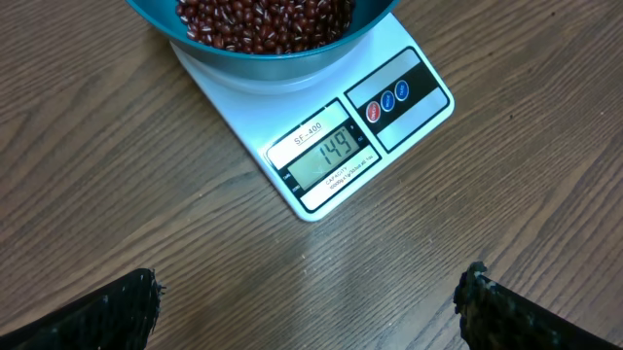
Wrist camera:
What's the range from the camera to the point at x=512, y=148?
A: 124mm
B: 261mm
B
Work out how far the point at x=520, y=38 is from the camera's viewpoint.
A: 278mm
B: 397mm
A
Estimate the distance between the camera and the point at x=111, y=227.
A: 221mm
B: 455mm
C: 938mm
A
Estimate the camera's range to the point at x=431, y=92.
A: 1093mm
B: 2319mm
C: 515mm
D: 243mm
D
